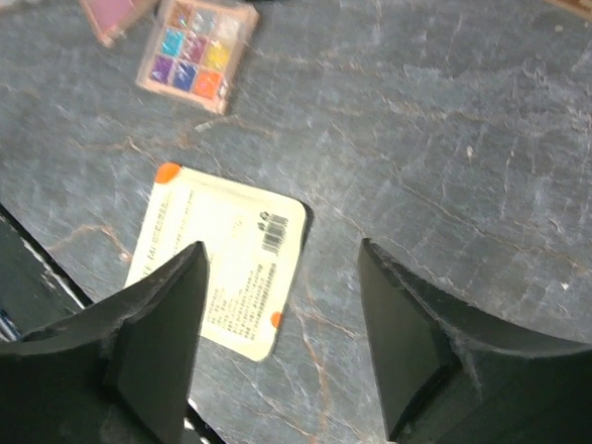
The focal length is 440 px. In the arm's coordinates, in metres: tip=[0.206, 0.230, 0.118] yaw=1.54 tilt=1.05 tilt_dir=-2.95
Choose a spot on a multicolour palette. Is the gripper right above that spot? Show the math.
Multicolour palette: at (205, 25)
Going straight down, the gripper lands at: (354, 253)
Gap right in the picture ≈ -0.092 m
Gap up in the picture ≈ 0.149 m
Picture right, in the arm's axes = (cos(yaw), sin(yaw)) = (cos(1.54), sin(1.54)) = (0.031, 1.000)
Picture up, in the arm's axes = (-sin(yaw), cos(yaw)) = (-1.000, 0.031)
Move = gap right · picture right + gap up · picture up = -0.092 · (0.031, 1.000) + 0.149 · (-1.000, 0.031) = (-0.152, -0.087) m
Target = tip + move = (0.206, 0.230) + (-0.152, -0.087) = (0.054, 0.143) m
Length of the move = √((-0.152)² + (-0.087)²) = 0.175 m
Lined up (within 0.02 m)? 0.175 ≥ 0.02, so no
